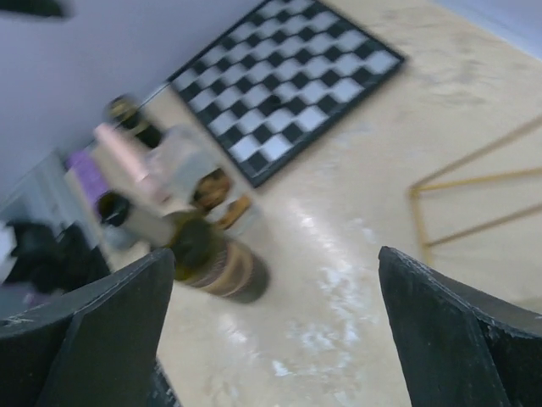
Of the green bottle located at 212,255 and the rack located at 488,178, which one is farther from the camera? The rack.
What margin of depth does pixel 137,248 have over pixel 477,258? 16.1 centimetres.
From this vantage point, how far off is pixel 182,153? 38.7 centimetres.
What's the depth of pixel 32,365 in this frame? 6.3 centimetres.
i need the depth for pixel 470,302 8.7 centimetres.
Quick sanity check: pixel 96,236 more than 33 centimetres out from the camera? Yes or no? Yes.
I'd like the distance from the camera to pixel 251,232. 55.6 centimetres.
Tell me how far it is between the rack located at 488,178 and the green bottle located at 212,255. 37.4 centimetres.
